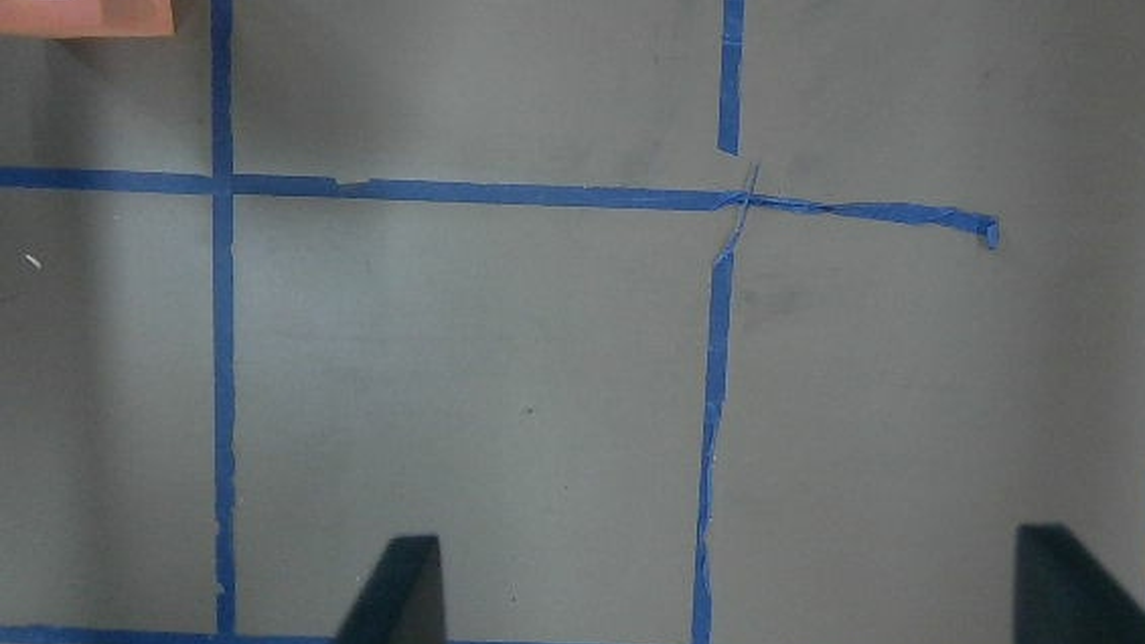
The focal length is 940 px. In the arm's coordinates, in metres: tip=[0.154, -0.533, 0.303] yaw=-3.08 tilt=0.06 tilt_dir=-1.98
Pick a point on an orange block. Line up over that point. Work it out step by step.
Orange block: at (92, 13)
Where the gripper would land: (667, 298)
Offset right in the image ≈ -0.234 m
Offset up in the image ≈ 0.132 m
Image right, in the arm's axes = (cos(yaw), sin(yaw)) = (cos(-3.08), sin(-3.08)) = (-0.998, -0.062)
Image up, in the arm's axes = (-sin(yaw), cos(yaw)) = (0.062, -0.998)
Move = offset right × image right + offset up × image up = -0.234 × (-0.998, -0.062) + 0.132 × (0.062, -0.998) = (0.242, -0.117) m
New position = tip + move = (0.154, -0.533) + (0.242, -0.117) = (0.396, -0.650) m
Distance to move = √(0.242² + (-0.117)²) = 0.269 m
Lined up before moving (within 0.02 m)? 0.269 ≥ 0.02, so no
